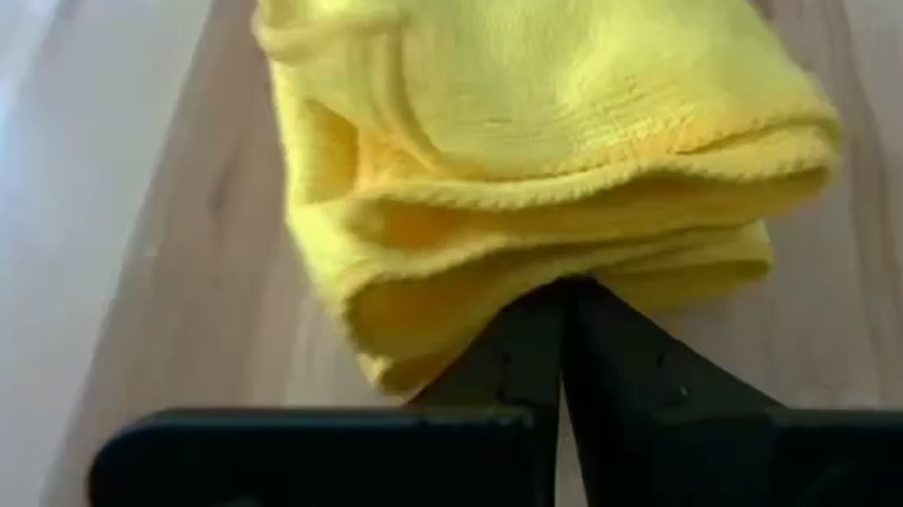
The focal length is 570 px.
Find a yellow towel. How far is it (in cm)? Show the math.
Pixel: (556, 121)
Opposite edges: (282, 142), (788, 59)
Span in the image = sqrt((788 - 282)**2 + (142 - 59)**2) = 513 px
Physical span ~ 9.3 cm
Depth = focal length * physical span / span in the image = 570 * 9.3 / 513 = 10.3 cm
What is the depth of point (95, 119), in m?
0.15
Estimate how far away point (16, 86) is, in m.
0.15
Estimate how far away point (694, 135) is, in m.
0.09
